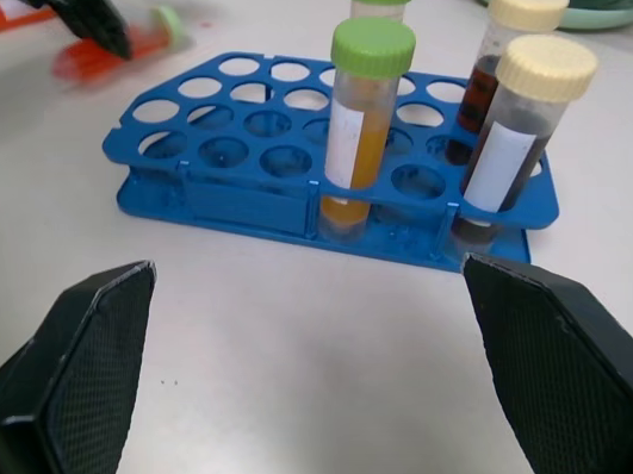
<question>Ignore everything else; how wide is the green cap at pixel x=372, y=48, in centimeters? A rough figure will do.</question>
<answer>3 centimeters</answer>
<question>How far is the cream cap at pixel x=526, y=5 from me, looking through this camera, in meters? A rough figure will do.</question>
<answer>0.22 meters</answer>
